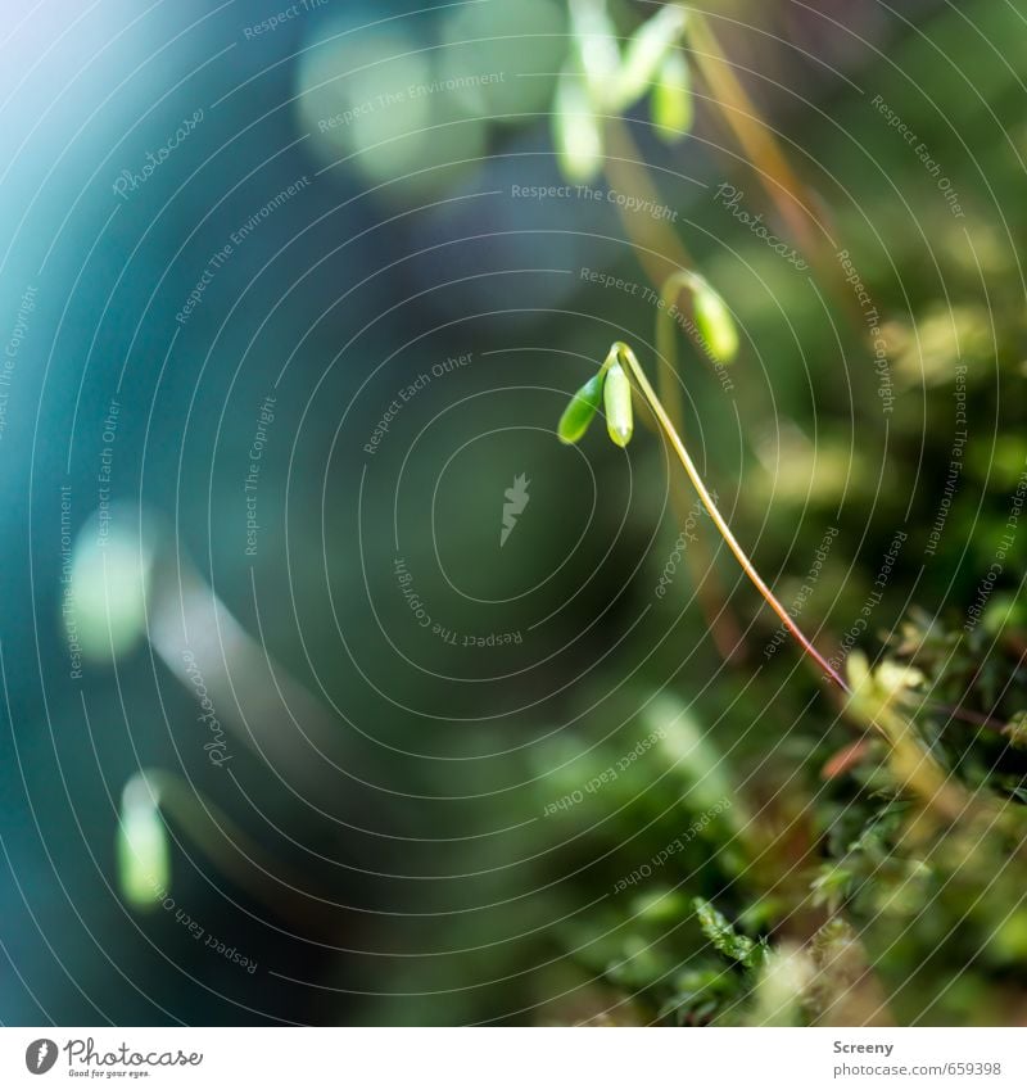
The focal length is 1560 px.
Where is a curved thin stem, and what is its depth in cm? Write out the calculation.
Location: (716, 514)
Opposite edges: (616, 344), (842, 691)
Apparent size = √((842 - 616)² + (691 - 344)²) = 414 px
Actual size ≈ 1.3 cm
Depth = focal length × actual size / apparent size = 1560 × 1.3 / 414 = 4.9 cm
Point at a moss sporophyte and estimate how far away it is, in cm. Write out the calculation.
Location: (619, 432)
Opposite edges: (611, 347), (842, 690)
Apparent size = √((842 - 611)² + (690 - 347)²) = 414 px
Actual size ≈ 1.2 cm
Depth = focal length × actual size / apparent size = 1560 × 1.2 / 414 = 4.5 cm
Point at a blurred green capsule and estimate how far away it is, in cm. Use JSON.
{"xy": [141, 847], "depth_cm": 5.0}
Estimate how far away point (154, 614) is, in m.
0.050
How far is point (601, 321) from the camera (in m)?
0.051
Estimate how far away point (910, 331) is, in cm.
5.2
